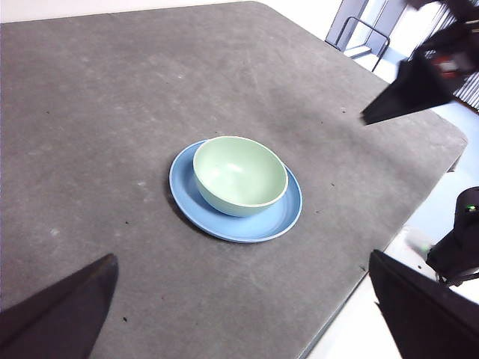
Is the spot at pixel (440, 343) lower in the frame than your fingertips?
yes

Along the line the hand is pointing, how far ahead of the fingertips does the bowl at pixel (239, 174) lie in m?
0.406

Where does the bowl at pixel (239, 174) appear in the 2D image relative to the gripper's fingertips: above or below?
above

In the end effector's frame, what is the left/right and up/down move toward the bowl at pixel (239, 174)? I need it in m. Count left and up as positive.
(0.010, -0.111)

